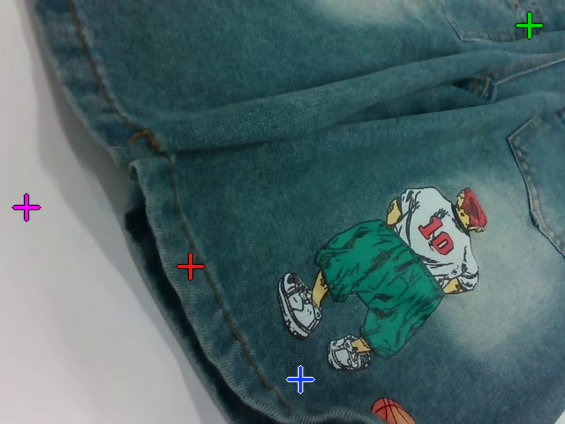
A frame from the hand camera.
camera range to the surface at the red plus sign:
186 mm
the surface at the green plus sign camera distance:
433 mm
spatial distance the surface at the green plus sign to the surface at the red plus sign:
379 mm
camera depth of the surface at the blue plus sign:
202 mm
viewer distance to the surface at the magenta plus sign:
167 mm
